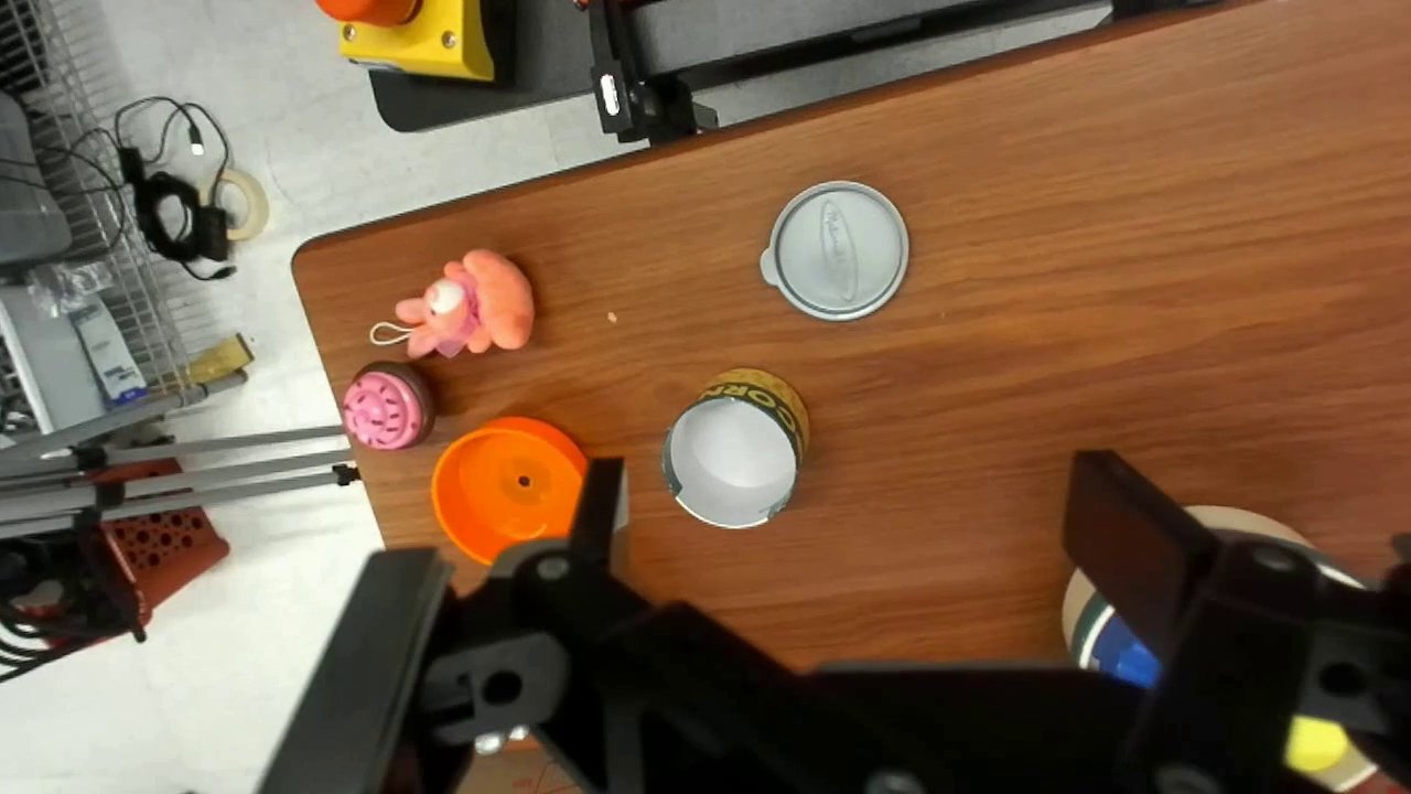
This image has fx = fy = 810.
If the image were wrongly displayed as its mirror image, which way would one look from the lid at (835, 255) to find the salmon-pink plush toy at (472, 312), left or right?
Right.
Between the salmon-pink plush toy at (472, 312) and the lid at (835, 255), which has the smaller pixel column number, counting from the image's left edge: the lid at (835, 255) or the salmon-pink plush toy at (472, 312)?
The salmon-pink plush toy.
